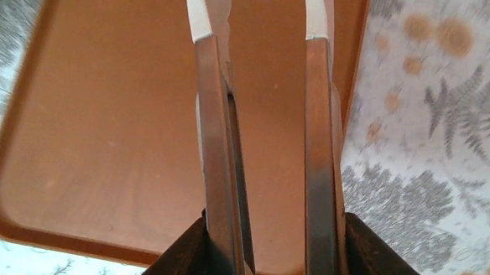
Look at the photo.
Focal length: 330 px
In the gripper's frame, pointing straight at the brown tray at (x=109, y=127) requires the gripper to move down.
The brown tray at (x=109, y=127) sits 8.6 inches from the gripper's fingertips.
